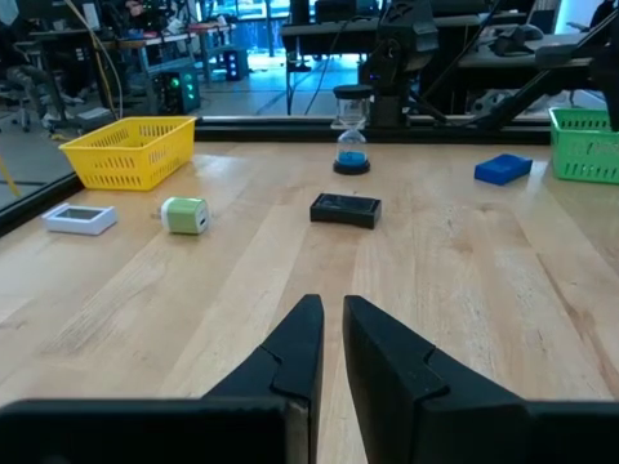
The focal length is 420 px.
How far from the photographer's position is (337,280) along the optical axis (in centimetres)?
31.4

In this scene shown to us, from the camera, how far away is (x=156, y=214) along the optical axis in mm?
427

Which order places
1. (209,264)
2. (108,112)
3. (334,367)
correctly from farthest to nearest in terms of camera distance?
(108,112) > (209,264) > (334,367)

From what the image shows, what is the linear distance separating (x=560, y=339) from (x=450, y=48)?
819 mm

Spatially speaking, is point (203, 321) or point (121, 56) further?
point (121, 56)

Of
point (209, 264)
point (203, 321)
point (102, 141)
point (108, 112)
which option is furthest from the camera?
point (108, 112)

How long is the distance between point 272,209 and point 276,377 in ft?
1.214

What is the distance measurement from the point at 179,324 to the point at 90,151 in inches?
11.43

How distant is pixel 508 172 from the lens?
45.9cm

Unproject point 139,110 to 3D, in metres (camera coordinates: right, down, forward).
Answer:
(-1.661, -1.192, 4.019)

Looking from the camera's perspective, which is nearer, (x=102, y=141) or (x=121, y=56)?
(x=102, y=141)

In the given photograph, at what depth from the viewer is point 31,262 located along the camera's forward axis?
0.350m

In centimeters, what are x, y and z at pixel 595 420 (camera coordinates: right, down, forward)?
(2.4, 1.6, 3.6)

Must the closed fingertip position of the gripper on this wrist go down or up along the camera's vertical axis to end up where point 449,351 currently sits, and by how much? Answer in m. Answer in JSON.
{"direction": "down", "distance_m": 0.049}

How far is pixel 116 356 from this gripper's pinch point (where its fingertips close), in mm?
193

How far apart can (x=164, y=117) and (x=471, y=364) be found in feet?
1.668

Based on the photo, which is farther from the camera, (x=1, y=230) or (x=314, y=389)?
(x=1, y=230)

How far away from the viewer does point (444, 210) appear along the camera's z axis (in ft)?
1.346

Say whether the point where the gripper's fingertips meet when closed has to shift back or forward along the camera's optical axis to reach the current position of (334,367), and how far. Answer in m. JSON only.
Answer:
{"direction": "forward", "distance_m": 0.127}

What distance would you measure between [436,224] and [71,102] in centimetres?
458.4

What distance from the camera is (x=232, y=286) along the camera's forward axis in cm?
30.9

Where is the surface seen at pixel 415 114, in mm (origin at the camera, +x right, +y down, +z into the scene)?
(161, -179, 644)

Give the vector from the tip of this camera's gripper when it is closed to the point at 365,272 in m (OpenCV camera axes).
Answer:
(0.037, 0.011, 0.212)

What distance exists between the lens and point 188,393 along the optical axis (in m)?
0.222

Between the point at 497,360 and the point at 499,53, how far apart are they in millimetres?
871

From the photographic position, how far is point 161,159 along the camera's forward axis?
0.496 metres

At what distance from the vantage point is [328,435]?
0.652 feet
